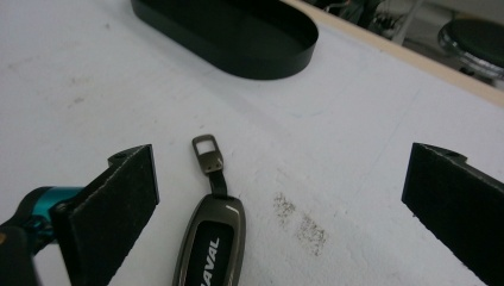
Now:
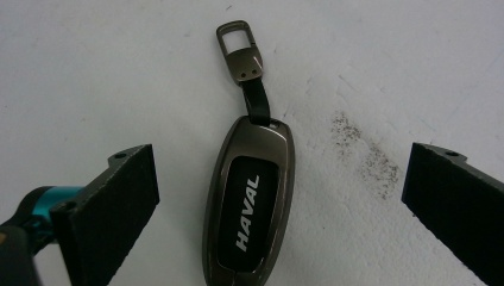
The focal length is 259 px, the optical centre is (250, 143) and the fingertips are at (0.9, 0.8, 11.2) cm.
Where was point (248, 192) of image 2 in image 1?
[210, 251]
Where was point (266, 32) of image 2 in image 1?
[226, 142]
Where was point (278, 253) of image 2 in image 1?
out of view
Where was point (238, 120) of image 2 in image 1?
[204, 197]
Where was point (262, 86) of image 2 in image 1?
[222, 176]
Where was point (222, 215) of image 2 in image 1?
[189, 269]
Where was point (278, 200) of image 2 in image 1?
[233, 254]
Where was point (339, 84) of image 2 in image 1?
[277, 174]
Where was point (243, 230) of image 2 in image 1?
[205, 282]
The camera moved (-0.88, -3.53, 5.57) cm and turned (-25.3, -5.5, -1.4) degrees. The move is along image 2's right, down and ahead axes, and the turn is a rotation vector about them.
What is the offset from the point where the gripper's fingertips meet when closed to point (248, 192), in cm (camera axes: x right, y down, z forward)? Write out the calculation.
In image 1: (210, 251)
Lens distortion: small
Without the rotation = (210, 251) rotated by (25.3, 5.5, 1.4) degrees = (237, 130)
Shift in y = 130 − 192 = -62 px
Pixels from centre = 130 − 143 = -13 px
Depth = (focal length × move down − pixels from centre × move ahead) ÷ shift = (259 × (-3.53) − (-13) × 5.57) ÷ (-62) = (-914.27 − (-72.41)) ÷ (-62) = -841.86 ÷ (-62) = 13.6 cm
Right of the camera = (x − centre x) × depth ÷ focal length = (248 − 250) × 13.6 ÷ 259 = -0.1 cm
Down from the camera = (y − centre y) × depth ÷ focal length = (192 − 143) × 13.6 ÷ 259 = 2.6 cm
Offset = (right, down, depth) − fingertips = (-0.1, 2.6, 13.6) − (0.9, 0.8, 11.2) = (-1.0, 1.8, 2.4) cm
Between the fingers? no
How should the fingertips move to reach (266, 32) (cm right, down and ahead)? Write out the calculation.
In image 1: (226, 142)
Lens distortion: small
Without the rotation = (226, 142) rotated by (25.3, 5.5, 1.4) degrees = (252, 19)
Shift in x = 252 − 266 = -14 px
Pixels from centre = 252 − 250 = 2 px
Depth = (focal length × move right − pixels from centre × move ahead) ÷ shift = (259 × (-0.88) − 2 × 5.57) ÷ (-14) = (-227.92 − 11.14) ÷ (-14) = -239.06 ÷ (-14) = 17.1 cm
Right of the camera = (x − centre x) × depth ÷ focal length = (266 − 250) × 17.1 ÷ 259 = 1.1 cm
Down from the camera = (y − centre y) × depth ÷ focal length = (32 − 143) × 17.1 ÷ 259 = -7.3 cm
Offset = (right, down, depth) − fingertips = (1.1, -7.3, 17.1) − (0.9, 0.8, 11.2) = (0.2, -8.1, 5.9) cm
Between the fingers? no
